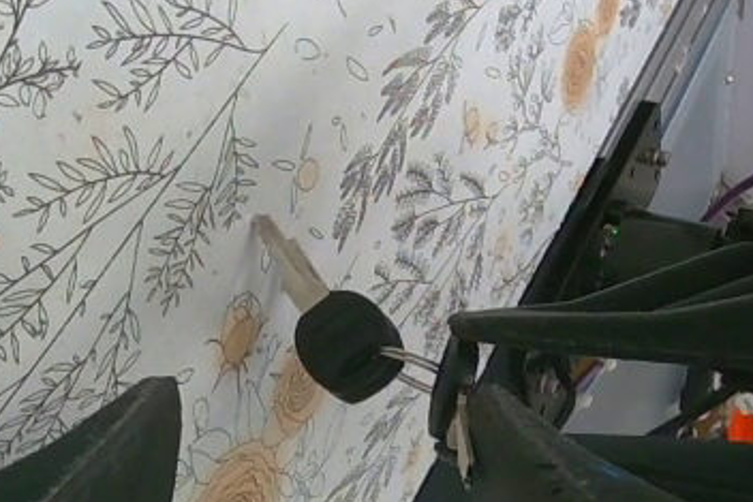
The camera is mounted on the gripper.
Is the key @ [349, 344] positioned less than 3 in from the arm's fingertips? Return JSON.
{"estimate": true}

